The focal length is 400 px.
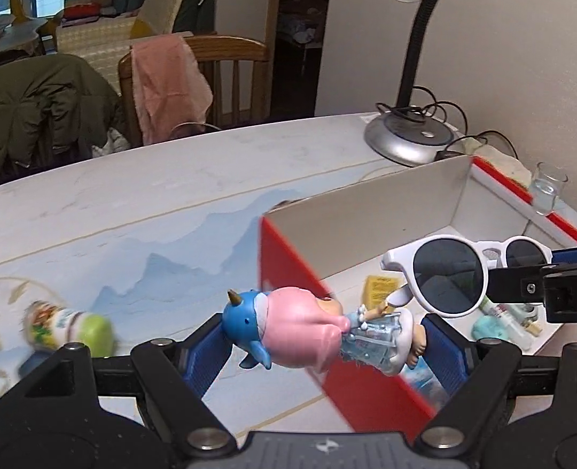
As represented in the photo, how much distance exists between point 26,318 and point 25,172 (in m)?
1.047

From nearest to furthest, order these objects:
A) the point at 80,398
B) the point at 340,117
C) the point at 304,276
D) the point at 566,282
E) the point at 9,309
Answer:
the point at 80,398
the point at 566,282
the point at 304,276
the point at 9,309
the point at 340,117

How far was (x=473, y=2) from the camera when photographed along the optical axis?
0.664 meters

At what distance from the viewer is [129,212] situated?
0.478 m

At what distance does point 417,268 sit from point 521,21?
69.8cm

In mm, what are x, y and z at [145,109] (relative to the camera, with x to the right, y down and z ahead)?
(-408, -347, 1041)

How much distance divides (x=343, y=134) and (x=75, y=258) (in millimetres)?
474

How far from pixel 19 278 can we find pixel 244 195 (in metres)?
0.304

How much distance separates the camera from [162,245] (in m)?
0.439

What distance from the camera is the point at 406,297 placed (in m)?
0.175

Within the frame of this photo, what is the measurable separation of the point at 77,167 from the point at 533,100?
80.6 centimetres

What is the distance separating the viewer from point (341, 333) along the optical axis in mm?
126

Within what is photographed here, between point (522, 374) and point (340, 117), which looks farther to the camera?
point (340, 117)

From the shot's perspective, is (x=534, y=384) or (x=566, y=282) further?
(x=566, y=282)

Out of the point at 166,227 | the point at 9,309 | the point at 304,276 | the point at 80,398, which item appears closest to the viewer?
the point at 80,398

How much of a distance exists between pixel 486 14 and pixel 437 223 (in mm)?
509

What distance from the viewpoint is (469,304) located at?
174mm

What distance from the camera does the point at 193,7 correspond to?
1.755 m

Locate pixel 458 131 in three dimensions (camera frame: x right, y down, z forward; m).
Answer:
(0.366, -0.224, 0.794)

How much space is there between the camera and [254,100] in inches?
46.76

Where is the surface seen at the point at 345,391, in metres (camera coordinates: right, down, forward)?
(0.041, 0.116, 0.279)

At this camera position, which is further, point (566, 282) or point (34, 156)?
point (34, 156)

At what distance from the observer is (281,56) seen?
335.8cm
